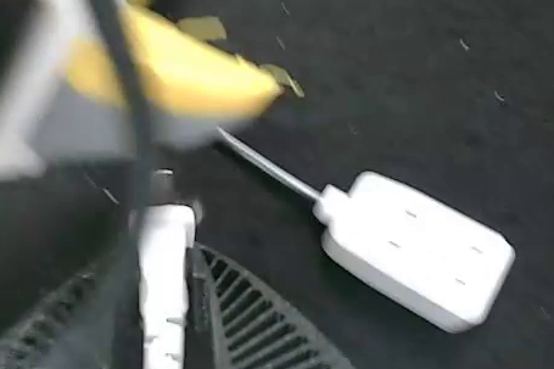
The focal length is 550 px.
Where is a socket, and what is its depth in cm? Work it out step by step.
Location: (419, 247)
Edge pixels: (333, 259), (378, 174)
Size in the image = √((378 − 333)² + (259 − 174)²) = 96 px
Actual size ≈ 3.1 cm
Depth = focal length × actual size ÷ size in the image = 550 × 3.1 ÷ 96 = 17.8 cm
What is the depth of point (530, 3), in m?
0.229
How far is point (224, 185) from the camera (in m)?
0.195
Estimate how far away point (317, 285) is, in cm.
18.0
